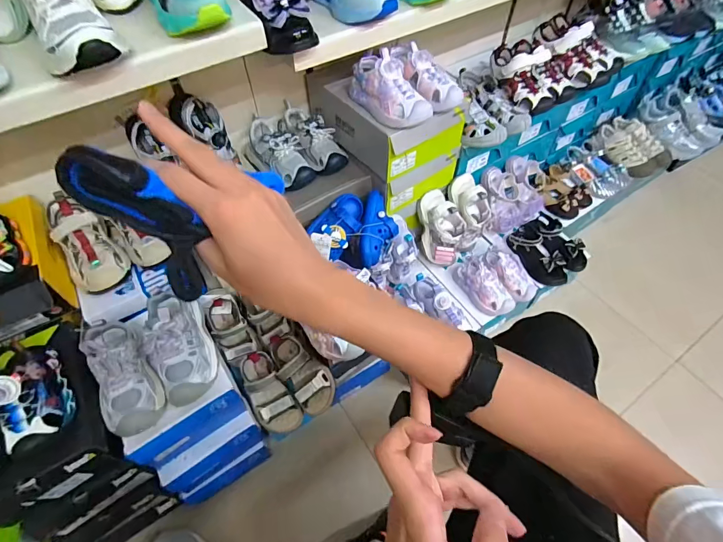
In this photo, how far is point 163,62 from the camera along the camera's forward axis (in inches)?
22.59

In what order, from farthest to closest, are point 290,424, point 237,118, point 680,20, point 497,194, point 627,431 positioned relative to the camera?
point 680,20 → point 497,194 → point 237,118 → point 290,424 → point 627,431

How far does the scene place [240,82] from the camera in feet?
2.79

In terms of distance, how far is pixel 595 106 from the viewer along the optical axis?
4.096 ft

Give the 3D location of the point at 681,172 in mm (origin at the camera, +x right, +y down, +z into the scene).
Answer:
(1343, -413, 1607)

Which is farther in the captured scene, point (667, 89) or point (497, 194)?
point (667, 89)

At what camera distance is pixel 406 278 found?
101.3 centimetres

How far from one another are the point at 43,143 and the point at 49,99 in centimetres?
36.3

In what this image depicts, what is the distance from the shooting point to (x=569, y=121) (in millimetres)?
1199

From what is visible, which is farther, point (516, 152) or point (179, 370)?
point (516, 152)

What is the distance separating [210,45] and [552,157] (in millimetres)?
1140

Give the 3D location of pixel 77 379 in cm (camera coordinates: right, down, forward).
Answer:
(-44.9, 17.2, 60.6)

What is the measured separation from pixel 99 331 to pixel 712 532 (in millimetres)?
766

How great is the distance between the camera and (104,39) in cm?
48.0

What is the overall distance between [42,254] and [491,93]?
1004 millimetres

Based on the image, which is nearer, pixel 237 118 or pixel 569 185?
pixel 237 118

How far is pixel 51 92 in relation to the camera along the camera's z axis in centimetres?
52.7

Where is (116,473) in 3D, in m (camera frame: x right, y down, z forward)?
(-0.405, 0.334, 0.633)

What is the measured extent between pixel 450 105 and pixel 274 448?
2.886 ft

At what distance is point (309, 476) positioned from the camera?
3.028ft

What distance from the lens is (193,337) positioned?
65.1 cm

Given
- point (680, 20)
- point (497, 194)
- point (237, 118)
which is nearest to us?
point (237, 118)

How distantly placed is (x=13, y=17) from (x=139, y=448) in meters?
0.65
